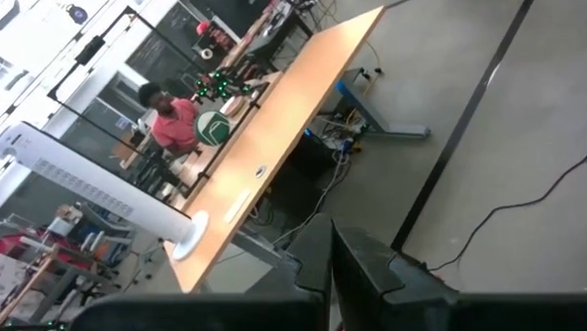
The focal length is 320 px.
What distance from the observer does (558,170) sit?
1.345m

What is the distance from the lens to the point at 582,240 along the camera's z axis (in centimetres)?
114.8

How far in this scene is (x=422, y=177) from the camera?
1.848m

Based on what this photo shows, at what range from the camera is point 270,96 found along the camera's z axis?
221.5 cm

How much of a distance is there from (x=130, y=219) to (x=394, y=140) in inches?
66.37

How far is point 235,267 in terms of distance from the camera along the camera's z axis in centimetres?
271.6

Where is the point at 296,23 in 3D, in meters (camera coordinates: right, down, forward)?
(0.024, -1.122, 2.546)

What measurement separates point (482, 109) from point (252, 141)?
53.52 inches

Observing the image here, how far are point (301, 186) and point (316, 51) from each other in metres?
0.909

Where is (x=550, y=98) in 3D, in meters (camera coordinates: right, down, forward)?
(1.292, -0.336, 1.566)

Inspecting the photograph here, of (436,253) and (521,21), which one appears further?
(521,21)

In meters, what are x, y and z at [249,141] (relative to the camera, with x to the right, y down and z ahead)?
(-0.267, -0.148, 1.985)

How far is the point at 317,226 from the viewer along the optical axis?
0.092m

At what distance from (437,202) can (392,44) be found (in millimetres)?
1920

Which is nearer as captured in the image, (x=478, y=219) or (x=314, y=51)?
(x=478, y=219)

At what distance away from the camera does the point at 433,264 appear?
150.0cm

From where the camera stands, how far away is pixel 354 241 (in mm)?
81

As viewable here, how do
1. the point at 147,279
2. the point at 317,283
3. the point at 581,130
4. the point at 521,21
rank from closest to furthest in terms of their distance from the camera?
the point at 317,283
the point at 581,130
the point at 521,21
the point at 147,279

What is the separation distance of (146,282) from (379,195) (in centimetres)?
317.1

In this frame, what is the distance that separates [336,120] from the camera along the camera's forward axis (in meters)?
2.841

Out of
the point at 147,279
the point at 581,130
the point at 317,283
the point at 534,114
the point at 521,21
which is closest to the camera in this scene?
the point at 317,283

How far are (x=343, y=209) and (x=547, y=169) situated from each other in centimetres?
114.5

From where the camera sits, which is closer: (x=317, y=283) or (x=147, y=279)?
(x=317, y=283)
